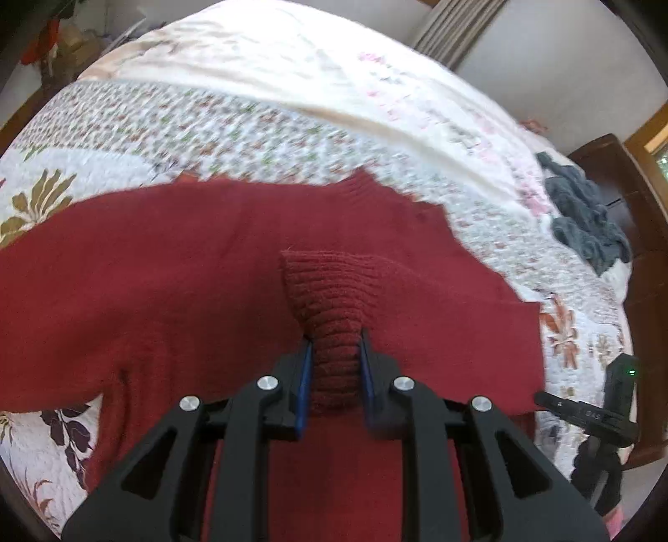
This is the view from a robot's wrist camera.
1. What is the distance between the camera and the spot at pixel column 219, row 346? In centimetres, please.
~14.9 cm
2. For this image, determine the depth of the spot at pixel column 269, row 80. In centimetres, please.
~33.2 cm
3. Which one is closer up, the spot at pixel column 321, row 82 or the spot at pixel column 299, row 376?
The spot at pixel column 299, row 376
4. How far into the scene is the spot at pixel column 514, row 265, counting from the camera? In centimetres, please.
~36.5 cm
5. Which one is deeper in the image, the spot at pixel column 412, row 85 or the spot at pixel column 449, row 140?
The spot at pixel column 412, row 85
